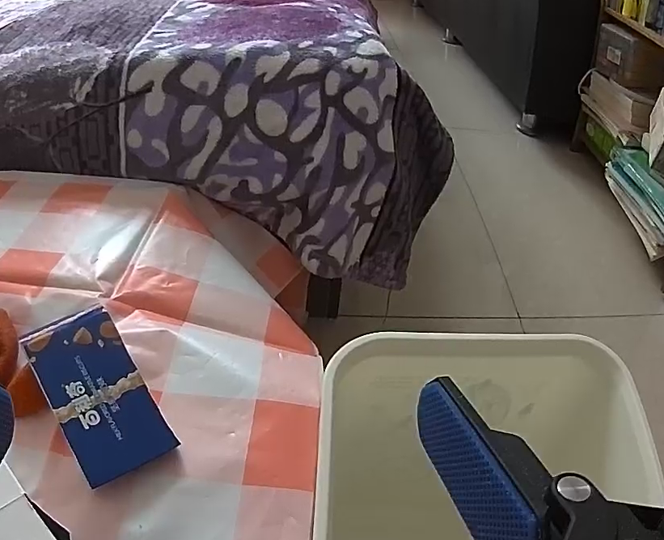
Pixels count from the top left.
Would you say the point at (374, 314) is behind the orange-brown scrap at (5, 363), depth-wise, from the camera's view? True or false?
true
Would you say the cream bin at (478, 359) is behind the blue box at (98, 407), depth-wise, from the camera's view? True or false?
true
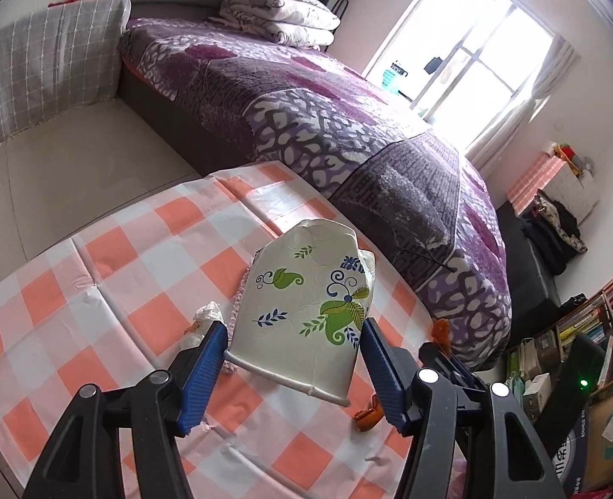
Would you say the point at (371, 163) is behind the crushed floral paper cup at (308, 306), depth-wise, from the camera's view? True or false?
true
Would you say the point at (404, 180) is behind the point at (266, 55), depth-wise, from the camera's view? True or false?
false
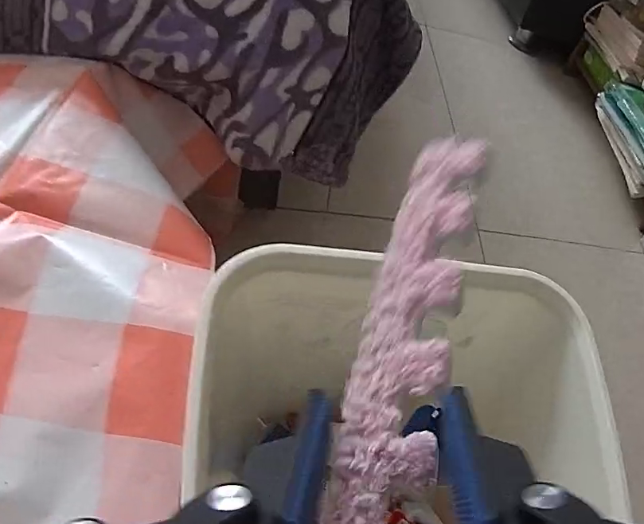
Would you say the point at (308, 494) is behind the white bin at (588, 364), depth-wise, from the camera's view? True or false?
false
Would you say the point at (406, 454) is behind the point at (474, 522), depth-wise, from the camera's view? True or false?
true
